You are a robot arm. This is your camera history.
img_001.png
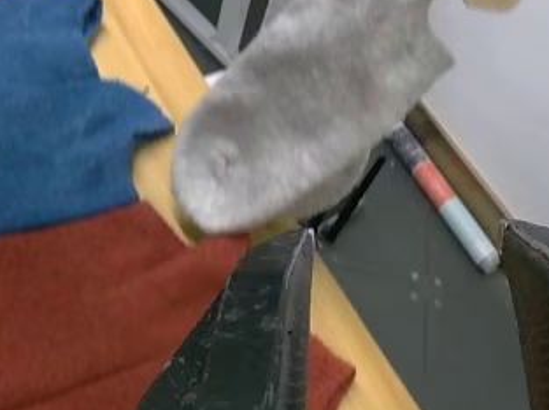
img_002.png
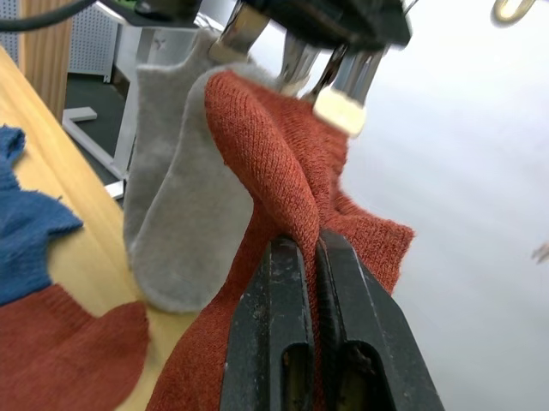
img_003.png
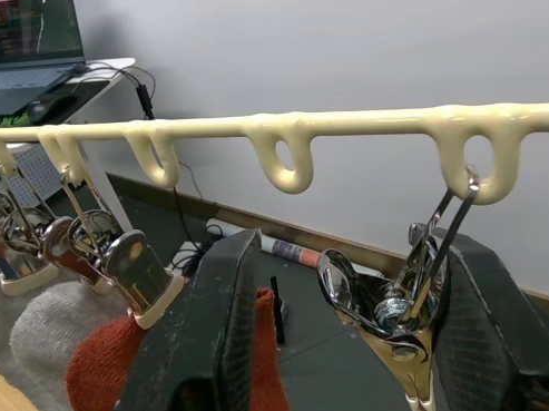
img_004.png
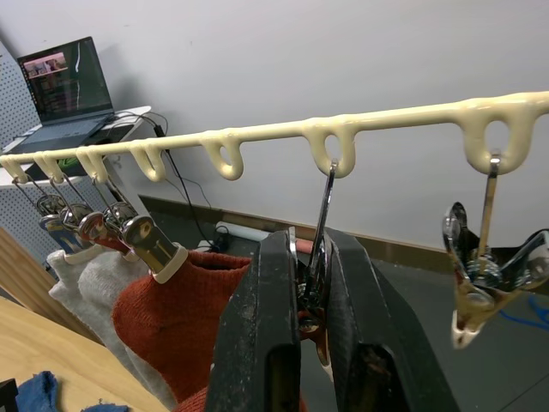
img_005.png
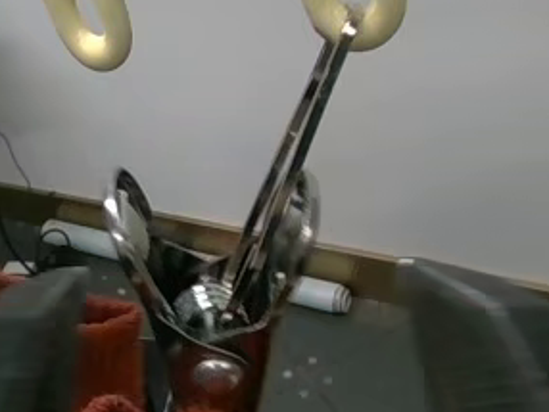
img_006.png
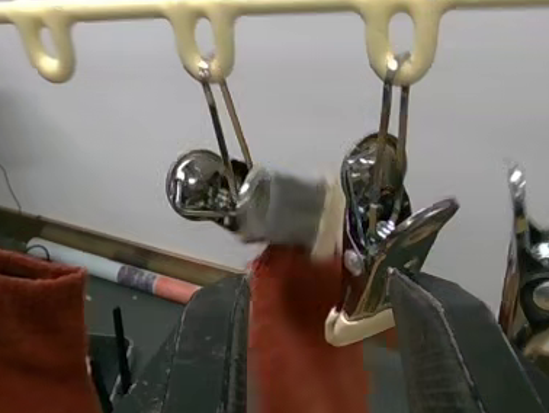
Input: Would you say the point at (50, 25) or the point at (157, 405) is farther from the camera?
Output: the point at (50, 25)
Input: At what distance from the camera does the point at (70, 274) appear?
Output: approximately 9.4 in
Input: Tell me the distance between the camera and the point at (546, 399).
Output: approximately 2.6 in
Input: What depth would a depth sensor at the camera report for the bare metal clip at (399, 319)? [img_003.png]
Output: approximately 3.3 in
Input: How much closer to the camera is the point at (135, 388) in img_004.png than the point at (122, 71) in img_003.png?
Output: 27.2 in
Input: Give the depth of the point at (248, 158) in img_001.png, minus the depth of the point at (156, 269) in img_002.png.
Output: 4.6 in
